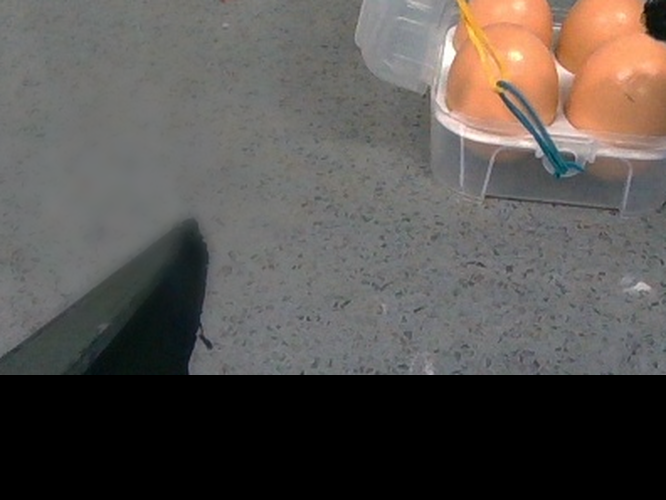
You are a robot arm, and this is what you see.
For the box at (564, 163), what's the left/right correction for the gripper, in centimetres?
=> 4.2 cm right
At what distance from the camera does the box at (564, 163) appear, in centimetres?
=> 23.5 cm
